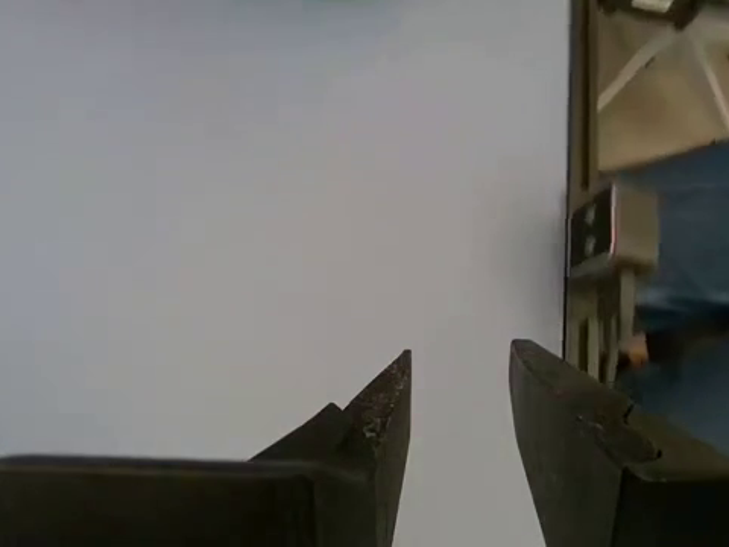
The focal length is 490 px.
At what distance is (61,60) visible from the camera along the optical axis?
0.308m

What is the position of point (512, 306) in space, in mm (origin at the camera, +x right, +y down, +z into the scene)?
(85, 19, 276)

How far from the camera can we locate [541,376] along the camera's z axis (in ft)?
0.271

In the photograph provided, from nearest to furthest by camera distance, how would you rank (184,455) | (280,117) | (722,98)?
1. (184,455)
2. (280,117)
3. (722,98)

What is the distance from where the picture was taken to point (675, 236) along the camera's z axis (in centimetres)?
46.5

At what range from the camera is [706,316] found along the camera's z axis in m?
0.452

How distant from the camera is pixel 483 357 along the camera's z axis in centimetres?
26.6

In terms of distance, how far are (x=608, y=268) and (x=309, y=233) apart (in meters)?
0.162

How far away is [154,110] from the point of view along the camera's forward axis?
301 mm

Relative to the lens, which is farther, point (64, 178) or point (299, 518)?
point (64, 178)

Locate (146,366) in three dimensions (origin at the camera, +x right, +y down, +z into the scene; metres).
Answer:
(-0.109, 0.047, 0.256)

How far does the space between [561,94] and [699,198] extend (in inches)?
10.40

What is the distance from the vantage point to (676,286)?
453 mm

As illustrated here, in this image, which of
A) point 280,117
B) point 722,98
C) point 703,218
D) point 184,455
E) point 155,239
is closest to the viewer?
point 184,455

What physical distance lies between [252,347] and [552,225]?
0.188 meters

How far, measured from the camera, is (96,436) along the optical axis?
9.64 inches

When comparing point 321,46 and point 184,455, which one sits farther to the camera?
point 321,46

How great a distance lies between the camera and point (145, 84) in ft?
1.003

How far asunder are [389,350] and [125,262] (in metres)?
0.149

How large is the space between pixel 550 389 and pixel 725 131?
1782mm

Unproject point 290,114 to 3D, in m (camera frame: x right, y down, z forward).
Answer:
(-0.044, -0.097, 0.305)

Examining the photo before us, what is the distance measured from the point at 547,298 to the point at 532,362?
0.666 feet

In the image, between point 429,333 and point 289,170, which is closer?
point 429,333
